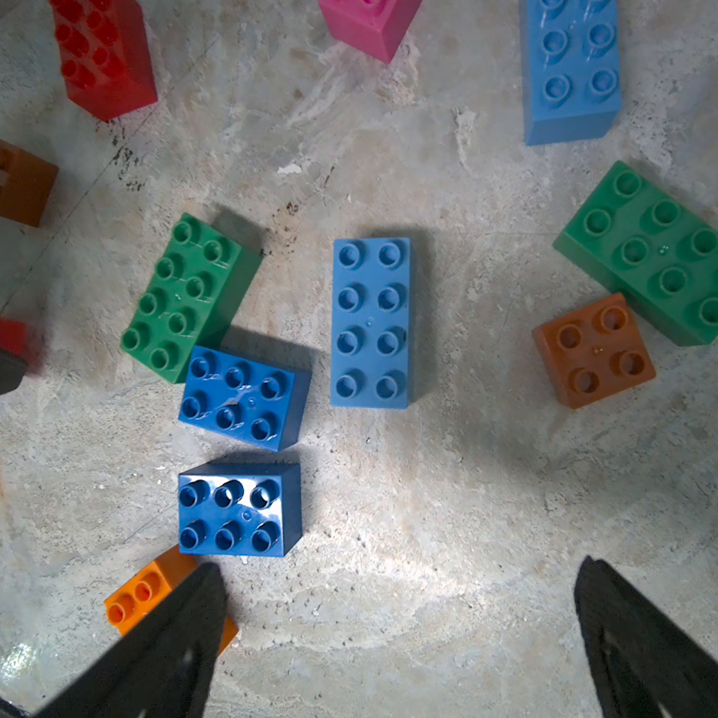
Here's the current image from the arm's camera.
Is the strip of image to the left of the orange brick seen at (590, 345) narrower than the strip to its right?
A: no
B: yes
A: no
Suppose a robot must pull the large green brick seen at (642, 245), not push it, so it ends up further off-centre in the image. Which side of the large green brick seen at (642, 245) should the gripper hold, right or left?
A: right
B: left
A: right
